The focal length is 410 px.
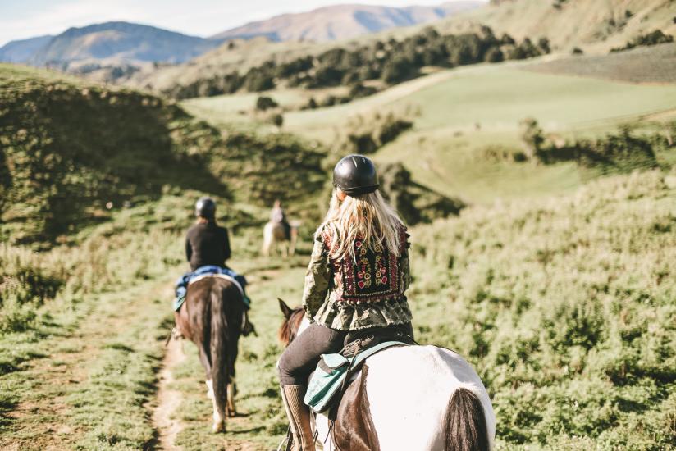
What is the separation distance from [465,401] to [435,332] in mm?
5410

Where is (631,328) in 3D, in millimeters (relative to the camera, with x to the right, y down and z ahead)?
(4504, 1581, 6285)

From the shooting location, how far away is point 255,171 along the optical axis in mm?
25422

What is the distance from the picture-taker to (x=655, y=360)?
5.62 meters

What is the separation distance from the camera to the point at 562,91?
2112 cm

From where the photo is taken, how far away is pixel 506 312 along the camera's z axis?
7727 mm

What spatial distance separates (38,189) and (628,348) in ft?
72.6

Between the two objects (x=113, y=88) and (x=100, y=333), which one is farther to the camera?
(x=113, y=88)

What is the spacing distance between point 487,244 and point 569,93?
42.5 feet

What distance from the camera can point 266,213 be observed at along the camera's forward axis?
829 inches

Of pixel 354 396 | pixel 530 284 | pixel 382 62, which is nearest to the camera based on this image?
pixel 354 396

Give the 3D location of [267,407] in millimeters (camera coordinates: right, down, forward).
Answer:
(-1050, 2721, 6129)

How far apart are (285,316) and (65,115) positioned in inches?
1012

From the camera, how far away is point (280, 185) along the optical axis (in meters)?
24.7

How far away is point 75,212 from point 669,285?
20485 mm

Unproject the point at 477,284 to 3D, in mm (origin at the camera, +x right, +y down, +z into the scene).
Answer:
(3097, 1317, 9062)

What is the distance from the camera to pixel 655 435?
14.9ft

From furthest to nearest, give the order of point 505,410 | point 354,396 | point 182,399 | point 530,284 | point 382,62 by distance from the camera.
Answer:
point 382,62, point 530,284, point 182,399, point 505,410, point 354,396

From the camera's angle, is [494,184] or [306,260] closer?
[306,260]

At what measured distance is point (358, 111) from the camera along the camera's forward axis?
4438 cm

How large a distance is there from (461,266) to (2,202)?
61.4 feet

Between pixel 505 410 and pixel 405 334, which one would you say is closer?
pixel 405 334

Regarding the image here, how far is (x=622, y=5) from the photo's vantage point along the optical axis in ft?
50.9
